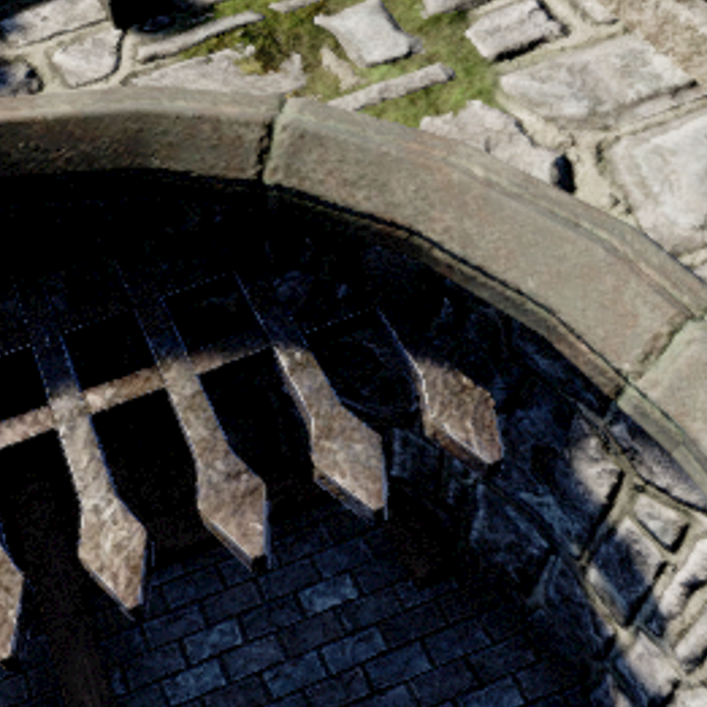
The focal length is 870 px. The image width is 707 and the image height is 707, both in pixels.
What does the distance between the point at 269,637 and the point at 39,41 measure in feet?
11.3

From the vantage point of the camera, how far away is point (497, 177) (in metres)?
3.21

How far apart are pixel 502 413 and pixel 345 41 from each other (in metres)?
1.85

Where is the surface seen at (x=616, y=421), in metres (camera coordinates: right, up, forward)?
(0.97, -0.28, 3.45)

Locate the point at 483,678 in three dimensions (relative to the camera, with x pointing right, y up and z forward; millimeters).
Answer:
(694, -1820, 4820)

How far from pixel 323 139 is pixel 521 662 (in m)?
3.12

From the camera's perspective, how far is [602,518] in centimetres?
385

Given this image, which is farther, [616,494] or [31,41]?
[31,41]

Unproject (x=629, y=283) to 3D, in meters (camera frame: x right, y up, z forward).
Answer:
(0.84, 0.20, 2.90)

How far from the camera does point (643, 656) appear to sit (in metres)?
4.04

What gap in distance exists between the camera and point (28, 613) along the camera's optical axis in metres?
3.13

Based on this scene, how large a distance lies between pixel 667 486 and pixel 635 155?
128cm

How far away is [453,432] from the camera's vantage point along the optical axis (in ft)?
11.6

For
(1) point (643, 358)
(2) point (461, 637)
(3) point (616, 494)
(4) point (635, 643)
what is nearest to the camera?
(1) point (643, 358)

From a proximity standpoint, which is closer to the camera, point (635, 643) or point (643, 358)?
point (643, 358)

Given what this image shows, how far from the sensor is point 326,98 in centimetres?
391

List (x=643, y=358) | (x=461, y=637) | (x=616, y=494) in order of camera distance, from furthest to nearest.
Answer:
(x=461, y=637)
(x=616, y=494)
(x=643, y=358)

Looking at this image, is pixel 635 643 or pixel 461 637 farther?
pixel 461 637

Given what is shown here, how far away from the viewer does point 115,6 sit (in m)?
4.21

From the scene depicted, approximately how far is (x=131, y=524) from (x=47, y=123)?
1676mm

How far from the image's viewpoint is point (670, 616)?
3.69 meters

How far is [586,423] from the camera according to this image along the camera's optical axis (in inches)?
143

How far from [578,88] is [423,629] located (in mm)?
2954
